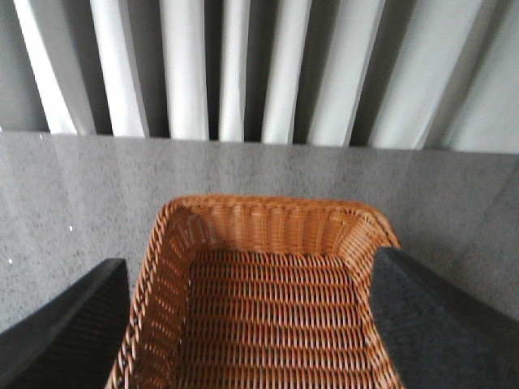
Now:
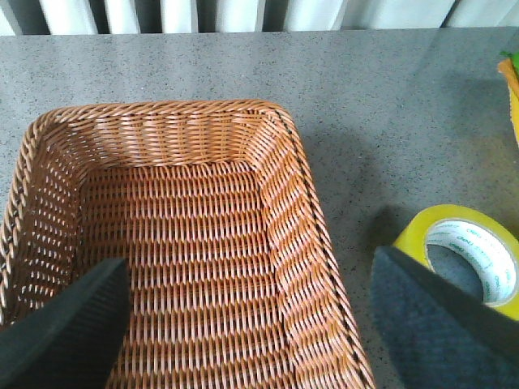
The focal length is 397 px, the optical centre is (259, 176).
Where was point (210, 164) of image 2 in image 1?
[306, 255]
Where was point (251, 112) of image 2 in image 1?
[348, 211]
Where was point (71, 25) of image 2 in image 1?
[190, 132]
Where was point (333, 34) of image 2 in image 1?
[417, 153]
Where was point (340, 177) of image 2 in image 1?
hidden
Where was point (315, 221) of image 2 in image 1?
hidden
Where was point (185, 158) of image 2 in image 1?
[283, 247]
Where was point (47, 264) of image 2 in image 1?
[163, 328]
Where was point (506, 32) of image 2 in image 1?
out of view
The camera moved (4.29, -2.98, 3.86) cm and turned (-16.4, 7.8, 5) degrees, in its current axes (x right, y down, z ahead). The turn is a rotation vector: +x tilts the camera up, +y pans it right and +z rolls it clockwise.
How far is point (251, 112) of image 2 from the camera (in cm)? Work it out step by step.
Match in image 1: (348, 211)
Lens distortion: small
Corrected for the turn = (348, 211) rotated by (16.4, -7.8, -5) degrees = (291, 91)
Disparity in x = 291 - 251 = 40 px
Pixels from centre = 291 - 259 = 32 px
Depth = (focal length * move right - pixels from centre * move ahead) / disparity = (397 * 4.29 - 32 * 3.86) / 40 = (1703.13 - 123.52) / 40 = 1579.61 / 40 = 39.5 cm
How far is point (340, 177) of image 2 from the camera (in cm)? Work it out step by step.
Match in image 1: hidden, so can't triangulate
Estimated depth ≈ 44.0 cm
